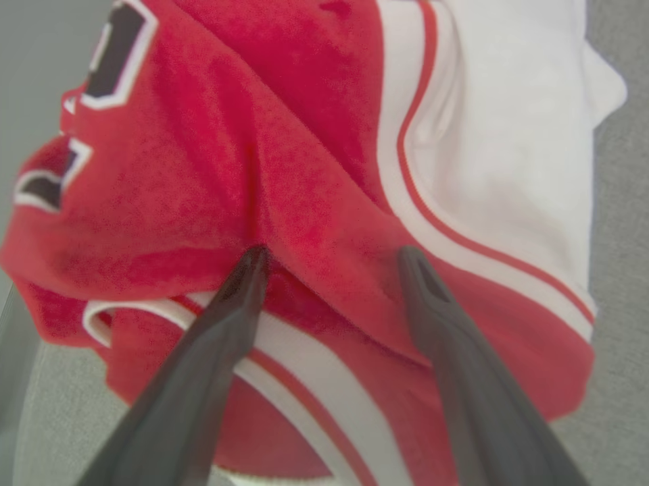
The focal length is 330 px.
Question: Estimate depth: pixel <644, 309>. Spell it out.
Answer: Five inches

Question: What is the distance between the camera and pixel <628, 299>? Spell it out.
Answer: Five inches

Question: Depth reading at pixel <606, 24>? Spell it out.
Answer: Five inches

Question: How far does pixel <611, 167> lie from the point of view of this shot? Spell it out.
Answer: Five inches

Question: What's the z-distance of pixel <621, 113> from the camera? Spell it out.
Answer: Five inches

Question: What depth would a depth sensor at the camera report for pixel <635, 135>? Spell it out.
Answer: Five inches

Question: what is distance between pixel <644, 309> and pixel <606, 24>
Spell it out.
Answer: Five inches

